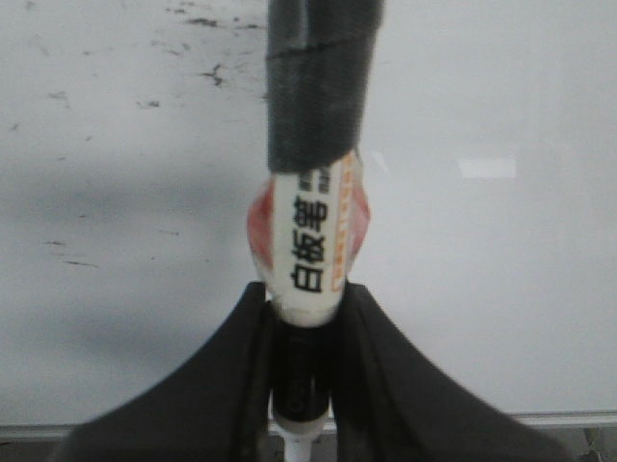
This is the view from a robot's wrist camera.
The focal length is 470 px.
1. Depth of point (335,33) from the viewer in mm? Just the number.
80
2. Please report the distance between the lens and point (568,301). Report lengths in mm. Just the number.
228
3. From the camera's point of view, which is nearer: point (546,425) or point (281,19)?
point (281,19)
